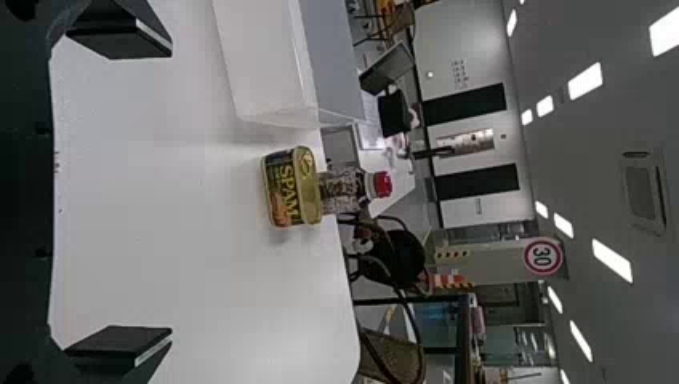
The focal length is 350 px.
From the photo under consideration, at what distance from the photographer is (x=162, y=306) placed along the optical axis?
0.279 metres

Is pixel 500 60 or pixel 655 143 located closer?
pixel 655 143

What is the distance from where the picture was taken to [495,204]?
25.169ft

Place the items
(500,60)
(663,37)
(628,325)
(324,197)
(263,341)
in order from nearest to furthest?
(263,341) → (324,197) → (663,37) → (628,325) → (500,60)

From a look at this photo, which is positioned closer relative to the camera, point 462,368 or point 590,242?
point 462,368

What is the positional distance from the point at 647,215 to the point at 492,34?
17.123ft

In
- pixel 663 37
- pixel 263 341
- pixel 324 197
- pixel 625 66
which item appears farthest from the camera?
pixel 625 66

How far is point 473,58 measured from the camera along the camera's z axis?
292.29 inches

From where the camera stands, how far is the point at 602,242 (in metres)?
4.890

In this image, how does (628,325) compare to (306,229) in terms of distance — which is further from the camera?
(628,325)

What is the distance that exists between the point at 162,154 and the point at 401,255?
5.329ft

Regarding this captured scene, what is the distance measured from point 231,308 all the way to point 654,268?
15.578 feet

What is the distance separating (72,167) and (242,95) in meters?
0.219

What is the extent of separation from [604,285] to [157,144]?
633.0 centimetres

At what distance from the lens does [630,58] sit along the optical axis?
3427 mm

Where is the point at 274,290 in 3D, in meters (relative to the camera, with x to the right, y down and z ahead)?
(-0.087, 0.125, 0.433)

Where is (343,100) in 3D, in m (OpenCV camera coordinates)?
(-0.002, -0.162, 0.621)

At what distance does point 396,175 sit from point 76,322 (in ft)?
5.372

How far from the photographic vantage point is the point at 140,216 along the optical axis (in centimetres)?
27.2

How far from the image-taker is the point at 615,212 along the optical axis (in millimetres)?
4310

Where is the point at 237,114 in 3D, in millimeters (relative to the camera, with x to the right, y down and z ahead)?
(-128, -91, 416)

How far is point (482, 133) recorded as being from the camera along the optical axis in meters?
7.565

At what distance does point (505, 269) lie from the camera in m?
7.455
